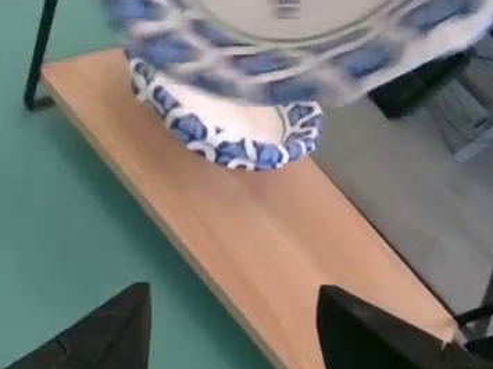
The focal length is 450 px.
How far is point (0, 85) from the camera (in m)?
0.379
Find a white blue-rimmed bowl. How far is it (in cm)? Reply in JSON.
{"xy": [222, 126], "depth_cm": 33.3}
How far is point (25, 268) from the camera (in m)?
0.317
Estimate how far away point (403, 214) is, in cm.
227.6
